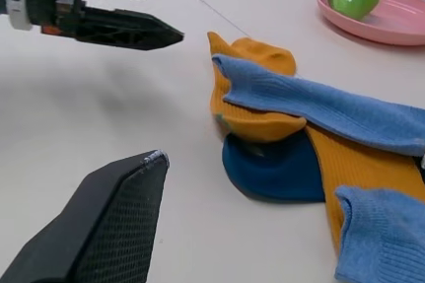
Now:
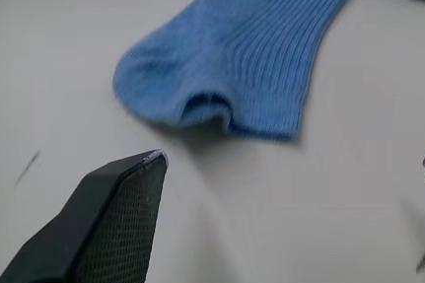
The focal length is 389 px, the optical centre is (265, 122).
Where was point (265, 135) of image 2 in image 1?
out of view
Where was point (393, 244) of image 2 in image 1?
out of view
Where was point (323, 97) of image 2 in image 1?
out of view
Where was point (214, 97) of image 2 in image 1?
out of view
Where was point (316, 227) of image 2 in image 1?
out of view
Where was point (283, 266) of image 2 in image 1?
out of view
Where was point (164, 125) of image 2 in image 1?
out of view
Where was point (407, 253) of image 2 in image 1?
out of view
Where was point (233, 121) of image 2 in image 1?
out of view
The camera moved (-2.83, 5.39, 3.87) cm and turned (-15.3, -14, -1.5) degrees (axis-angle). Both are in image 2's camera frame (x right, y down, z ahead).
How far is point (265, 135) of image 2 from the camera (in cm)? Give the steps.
Match in image 1: out of view, so can't triangulate
Estimated depth ~ 15.5 cm
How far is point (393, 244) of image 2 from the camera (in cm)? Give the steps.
Match in image 1: out of view, so can't triangulate
Estimated depth ~ 12.8 cm
